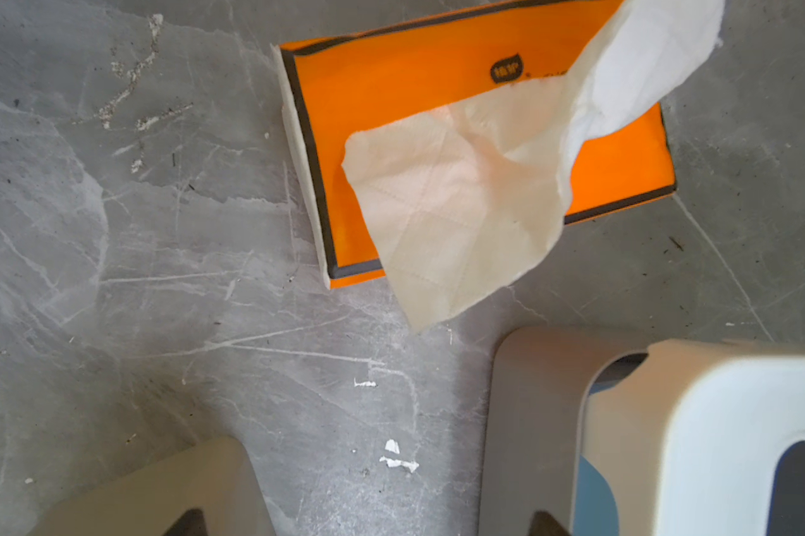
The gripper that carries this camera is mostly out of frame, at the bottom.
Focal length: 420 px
**what's the in-plane offset to the orange pack from the tool tip's line
Report lengths in cm. A rough figure will do. Write numbers in words.**
left zero centimetres; up eight centimetres

**how much further does the gripper need to advance to be level with the tissue paper seen at [456, 176]
Report lengths in cm. A rough figure will do. Write numbers in words.**
eight centimetres

**Please estimate how far the orange pack lies ahead of the gripper tips along its pointing axis. Report lengths in cm. A rough figure will do. Write numbers in words.**
eleven centimetres

